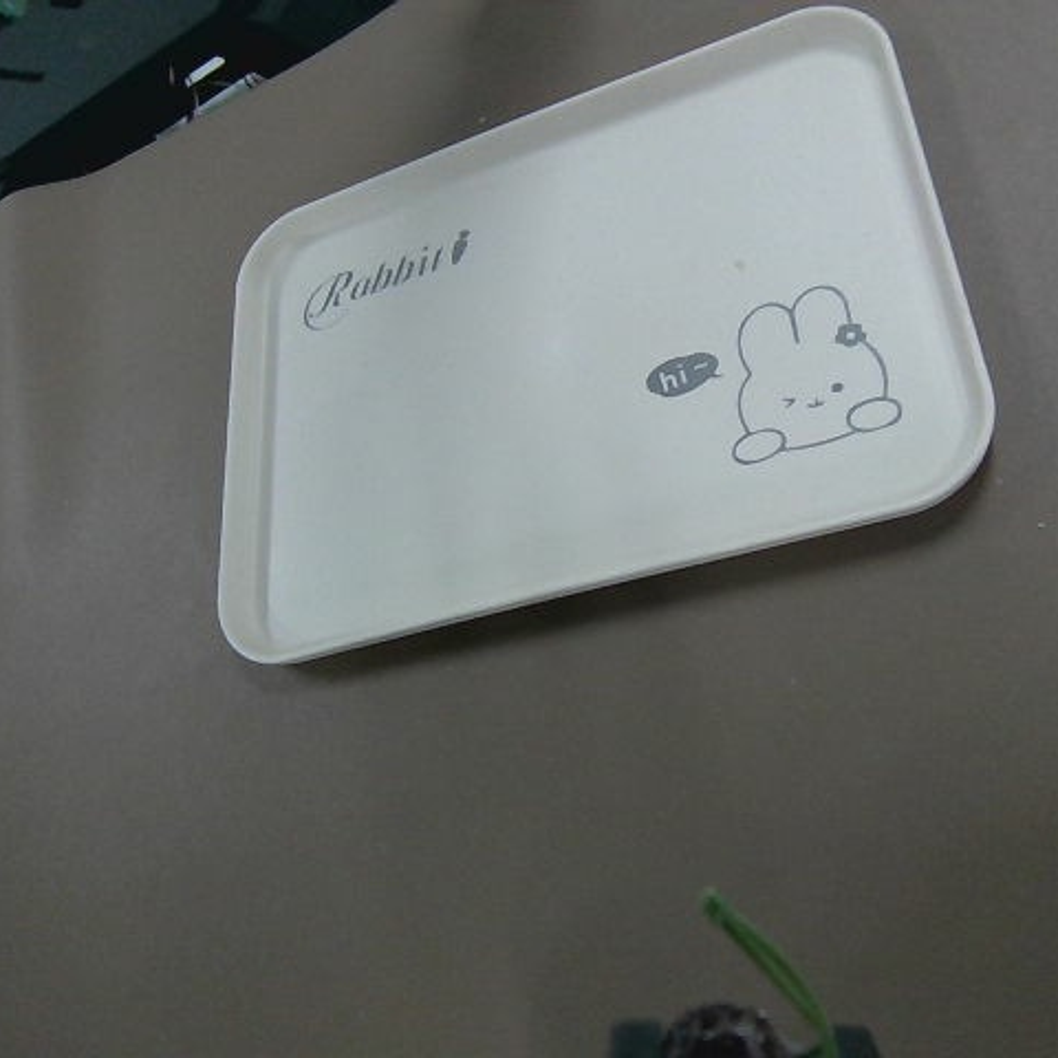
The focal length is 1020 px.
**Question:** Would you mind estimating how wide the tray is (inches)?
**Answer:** 12.1 inches.

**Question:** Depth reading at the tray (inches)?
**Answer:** 15.5 inches.

